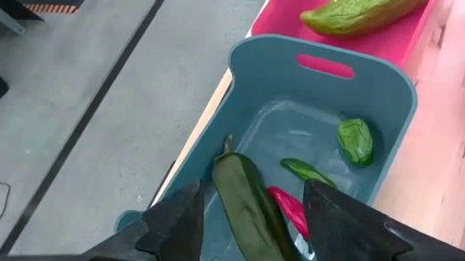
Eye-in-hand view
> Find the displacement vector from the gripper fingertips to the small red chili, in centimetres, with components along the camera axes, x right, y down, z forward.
(4.3, 3.5, 13.8)
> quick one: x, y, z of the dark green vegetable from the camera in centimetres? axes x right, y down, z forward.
(2.4, 6.2, 23.1)
